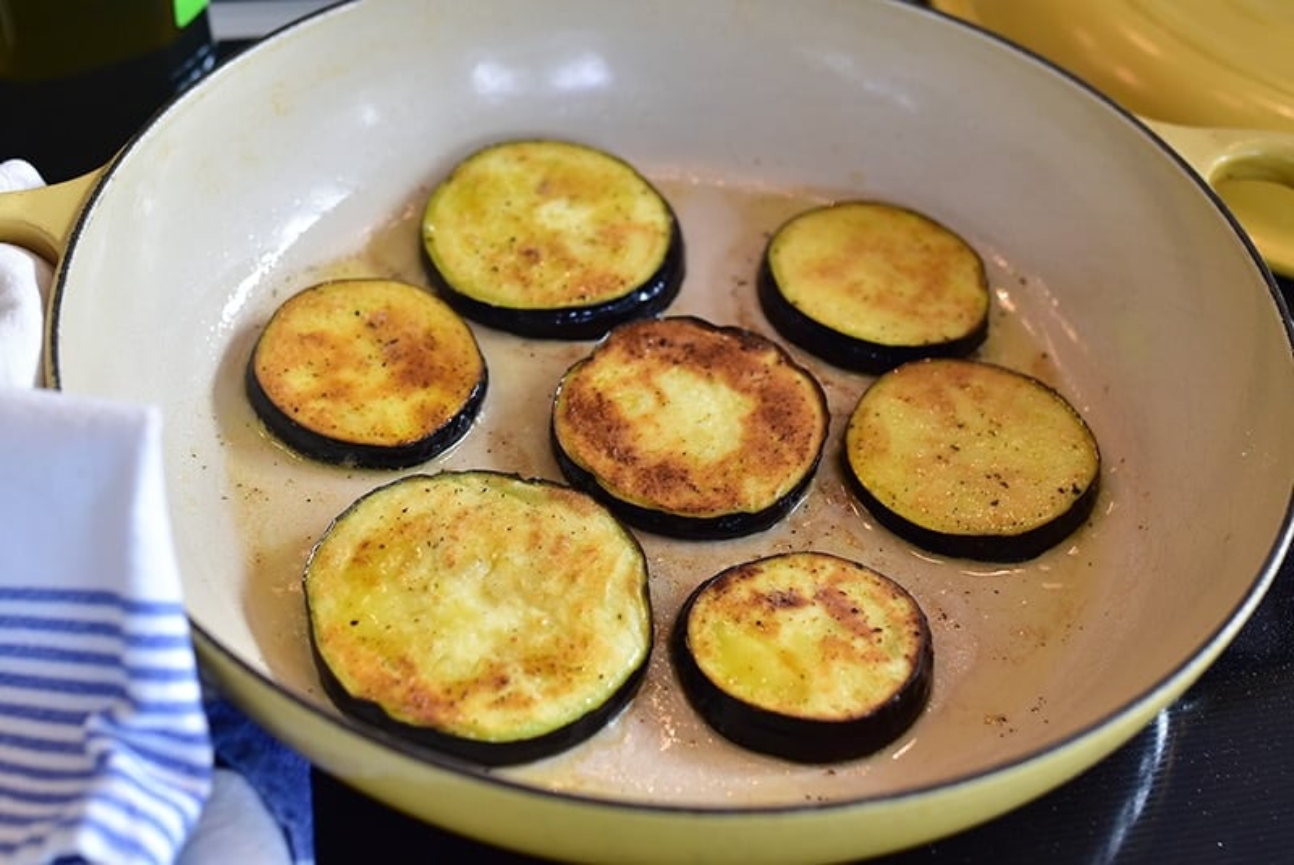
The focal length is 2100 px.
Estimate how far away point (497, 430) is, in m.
0.584
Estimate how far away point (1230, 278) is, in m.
0.583
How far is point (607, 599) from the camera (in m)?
0.518
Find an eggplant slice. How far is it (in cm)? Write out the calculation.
Location: (479, 613)
Opposite edges: (304, 587), (651, 639)
Size in the image = sqrt((651 - 304)**2 + (639 - 587)**2) = 351 px
True size ~ 8.5 cm
Depth = focal length * true size / size in the image = 2100 * 8.5 / 351 = 50.9 cm
